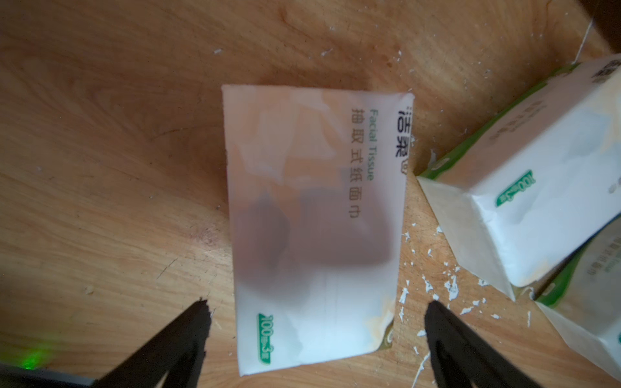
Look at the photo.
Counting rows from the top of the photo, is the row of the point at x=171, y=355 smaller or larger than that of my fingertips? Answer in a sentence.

The row number is larger for the point at x=171, y=355.

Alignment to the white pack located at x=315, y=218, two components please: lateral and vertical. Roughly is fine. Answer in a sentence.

To line the gripper up with the white pack located at x=315, y=218, it should move 1 millimeter to the right and 32 millimeters up.

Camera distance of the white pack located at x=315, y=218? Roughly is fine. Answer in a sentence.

From the viewpoint of this photo, the white pack located at x=315, y=218 is 98 millimeters away.

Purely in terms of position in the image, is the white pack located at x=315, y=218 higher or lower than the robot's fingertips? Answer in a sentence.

The white pack located at x=315, y=218 is higher in the image.

